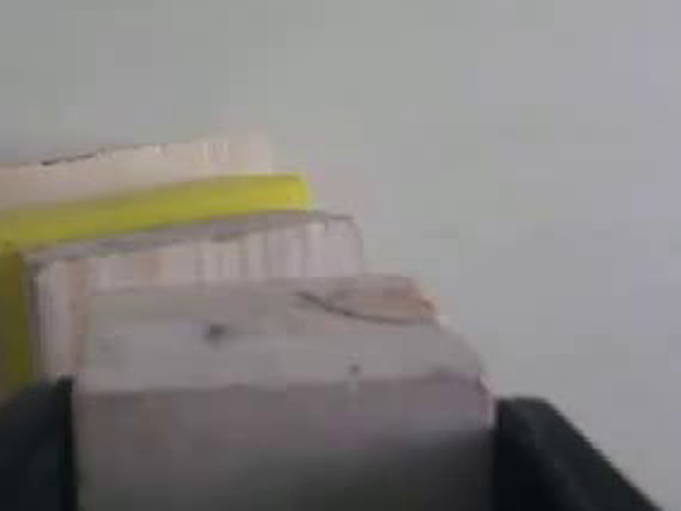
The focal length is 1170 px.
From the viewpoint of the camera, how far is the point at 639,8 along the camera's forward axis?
39.0 centimetres

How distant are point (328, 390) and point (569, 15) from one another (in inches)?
11.73

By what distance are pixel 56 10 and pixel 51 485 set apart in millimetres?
257

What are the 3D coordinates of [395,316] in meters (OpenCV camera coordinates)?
(0.006, 0.006, 0.127)

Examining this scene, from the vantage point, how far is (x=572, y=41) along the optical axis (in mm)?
384

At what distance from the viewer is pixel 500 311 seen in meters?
0.38

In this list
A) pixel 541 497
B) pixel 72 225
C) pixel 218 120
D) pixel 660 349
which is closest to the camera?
pixel 541 497

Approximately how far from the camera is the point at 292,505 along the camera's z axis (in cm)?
11.1

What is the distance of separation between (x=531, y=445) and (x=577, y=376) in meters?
0.29

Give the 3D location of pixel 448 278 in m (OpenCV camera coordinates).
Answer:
(0.034, 0.007, 0.376)

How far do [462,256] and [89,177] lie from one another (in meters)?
0.15

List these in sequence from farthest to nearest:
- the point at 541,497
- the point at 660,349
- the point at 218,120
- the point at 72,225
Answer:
the point at 660,349 → the point at 218,120 → the point at 72,225 → the point at 541,497

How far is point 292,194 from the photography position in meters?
0.22

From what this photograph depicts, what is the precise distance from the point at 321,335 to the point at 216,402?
0.054 ft

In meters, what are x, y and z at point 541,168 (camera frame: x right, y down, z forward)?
(0.065, -0.028, 0.383)

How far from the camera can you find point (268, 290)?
0.457ft

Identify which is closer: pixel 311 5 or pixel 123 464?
pixel 123 464

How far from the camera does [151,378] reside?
0.11 meters

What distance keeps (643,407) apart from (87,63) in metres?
0.21

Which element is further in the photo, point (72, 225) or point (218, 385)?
point (72, 225)

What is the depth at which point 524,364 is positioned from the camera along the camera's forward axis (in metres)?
0.39

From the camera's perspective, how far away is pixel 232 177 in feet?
0.81
